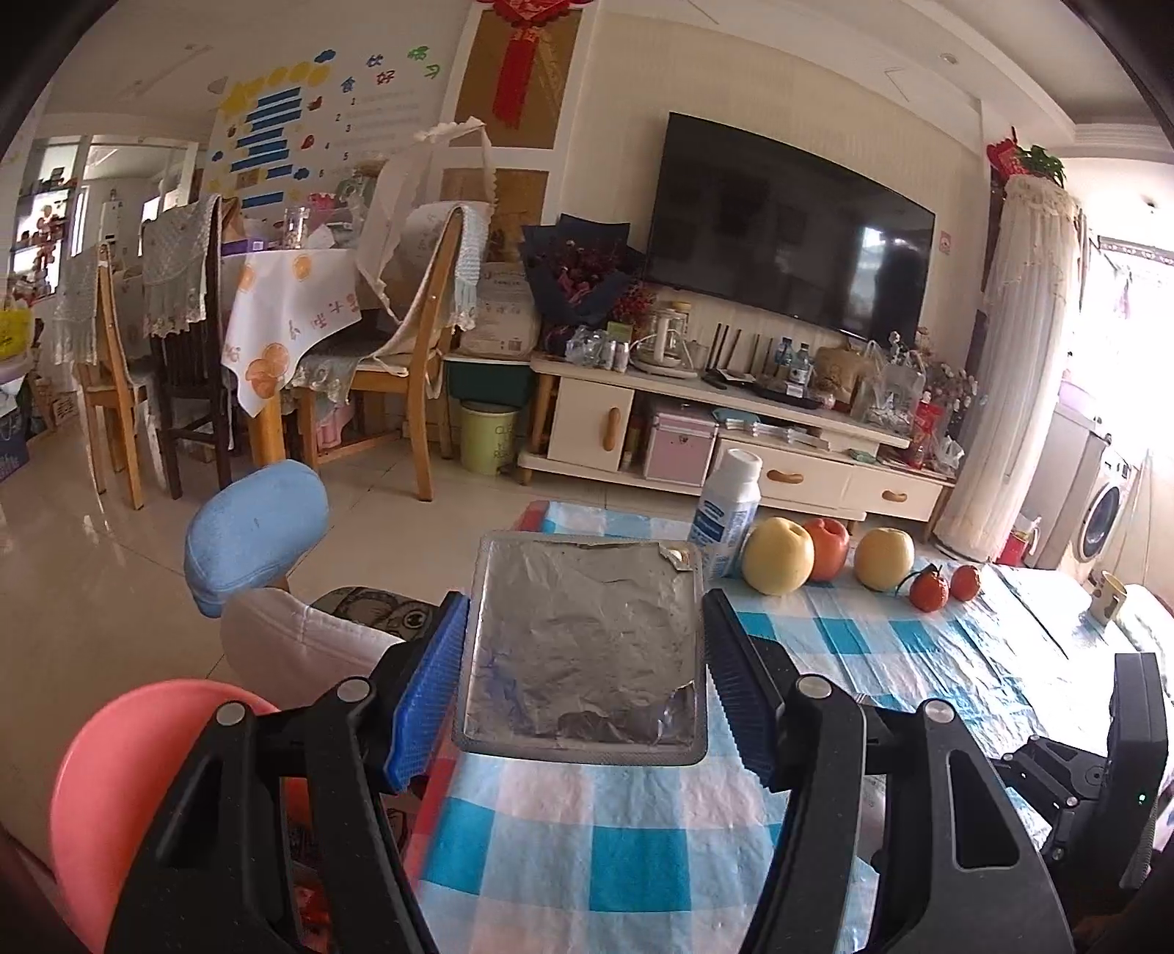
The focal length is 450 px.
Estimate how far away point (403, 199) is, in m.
0.948
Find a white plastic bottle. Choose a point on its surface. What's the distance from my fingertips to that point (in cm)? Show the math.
Where the fingertips would meet: pixel (590, 603), depth ≈ 13.1 cm
White plastic bottle: pixel (727, 505), depth ≈ 42.2 cm
Ahead = object depth - fingertip depth = 42.2 - 13.1 = 29.1 cm
Right of the fingertips ≈ 13.1 cm
Down from the fingertips ≈ -1.6 cm
Total distance = sqrt(ahead^2 + right^2 + down^2) = sqrt(29.1^2 + 13.1^2 + (-1.6)^2) = 32.0 cm
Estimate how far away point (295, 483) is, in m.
0.509
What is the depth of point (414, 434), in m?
1.292
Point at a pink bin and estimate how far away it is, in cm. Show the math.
Location: (682, 435)
Edges: (675, 482), (686, 404)
Size in the image = sqrt((686 - 675)^2 + (482 - 404)^2) = 79 px
Actual size ≈ 26.3 cm
Distance from the camera = focal length * actual size / size in the image = 450 * 26.3 / 79 = 149.8 cm
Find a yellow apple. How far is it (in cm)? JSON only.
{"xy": [780, 551], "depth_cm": 42.3}
